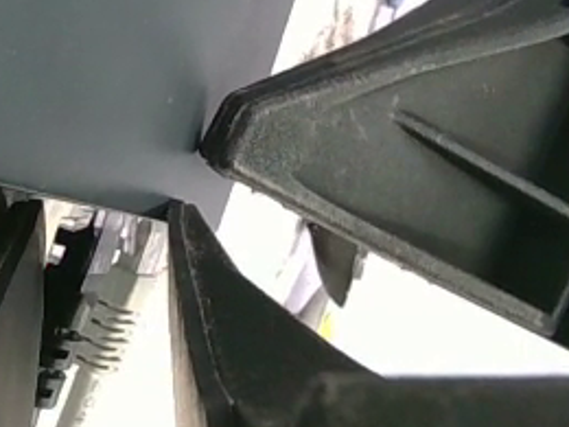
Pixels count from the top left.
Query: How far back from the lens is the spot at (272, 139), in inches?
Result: I'd estimate 5.7 inches.
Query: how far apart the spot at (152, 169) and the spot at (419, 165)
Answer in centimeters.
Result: Around 6.1 centimeters.
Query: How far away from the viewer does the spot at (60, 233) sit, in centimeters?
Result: About 14.9 centimeters from the camera.
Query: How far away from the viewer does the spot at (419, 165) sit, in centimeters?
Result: The depth is 16.8 centimeters.
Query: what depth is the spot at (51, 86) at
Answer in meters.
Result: The spot at (51, 86) sits about 0.082 meters away.
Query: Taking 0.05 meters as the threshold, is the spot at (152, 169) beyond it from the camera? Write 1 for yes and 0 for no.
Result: 1
